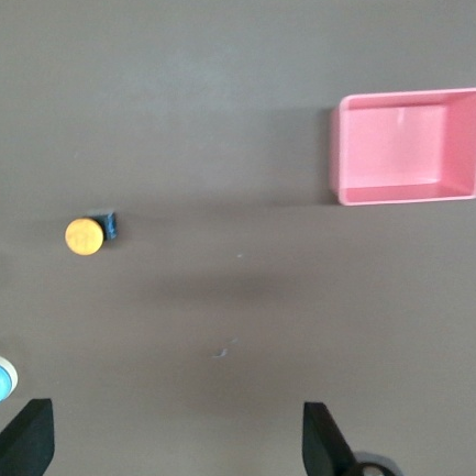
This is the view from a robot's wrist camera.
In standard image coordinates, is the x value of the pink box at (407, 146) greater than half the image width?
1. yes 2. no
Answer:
1.
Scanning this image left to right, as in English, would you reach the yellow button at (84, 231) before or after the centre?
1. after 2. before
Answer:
2.
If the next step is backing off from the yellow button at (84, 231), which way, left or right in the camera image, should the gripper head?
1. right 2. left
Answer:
1.
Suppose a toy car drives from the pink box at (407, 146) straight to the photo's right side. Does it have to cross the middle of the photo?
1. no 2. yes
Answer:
1.
